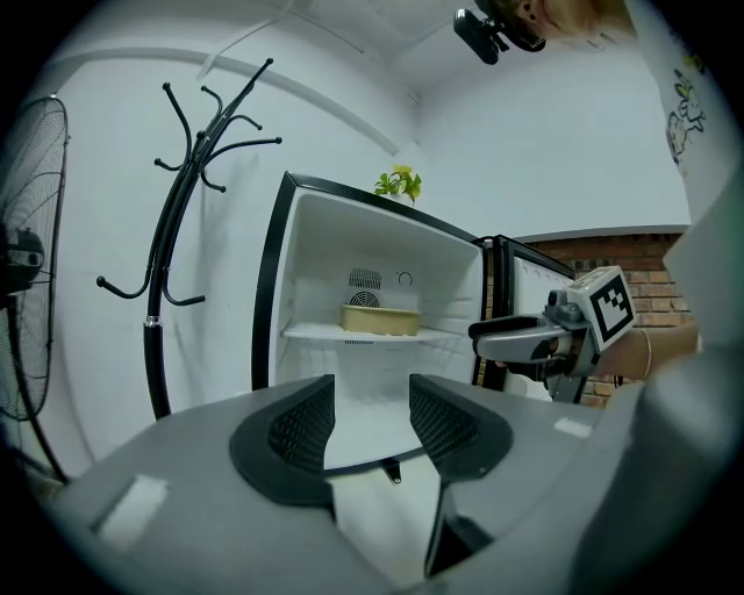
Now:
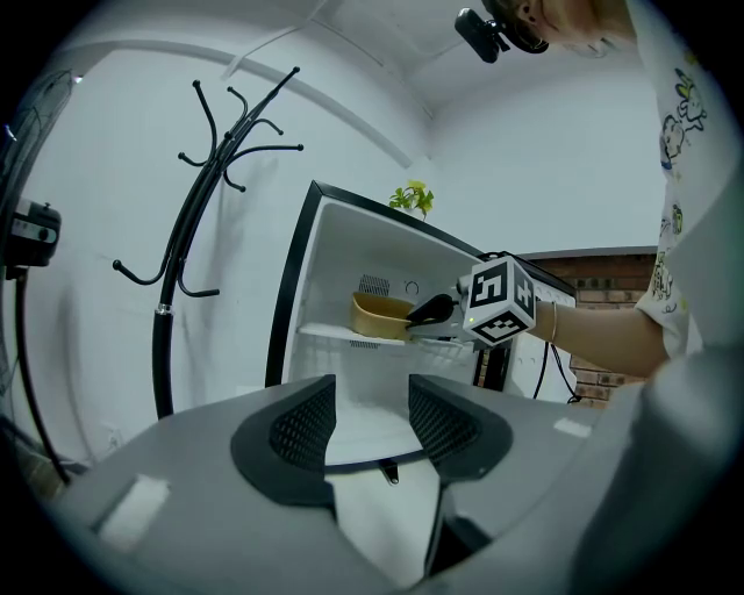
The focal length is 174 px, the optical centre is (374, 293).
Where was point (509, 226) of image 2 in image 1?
[503, 208]
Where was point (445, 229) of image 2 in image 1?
[437, 215]
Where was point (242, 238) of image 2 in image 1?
[226, 240]
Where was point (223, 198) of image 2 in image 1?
[205, 200]
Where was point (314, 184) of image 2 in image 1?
[287, 175]
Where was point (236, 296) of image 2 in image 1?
[226, 301]
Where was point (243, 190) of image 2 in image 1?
[223, 190]
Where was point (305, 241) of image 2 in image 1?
[280, 237]
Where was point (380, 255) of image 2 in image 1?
[369, 246]
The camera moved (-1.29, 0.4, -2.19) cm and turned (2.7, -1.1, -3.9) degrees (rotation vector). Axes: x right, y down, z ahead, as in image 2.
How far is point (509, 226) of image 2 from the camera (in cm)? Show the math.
Same point in image 1: (503, 208)
Lens distortion: too large to triangulate
Estimated depth ≈ 69.3 cm
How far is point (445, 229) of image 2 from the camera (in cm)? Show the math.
Same point in image 1: (437, 215)
Lens distortion: small
Corrected for the turn = (437, 215) rotated by (-2.7, 1.1, 3.9) degrees = (444, 229)
Shift in x = 444 − 445 = -1 px, too small to triangulate
Estimated depth ≈ 98.9 cm
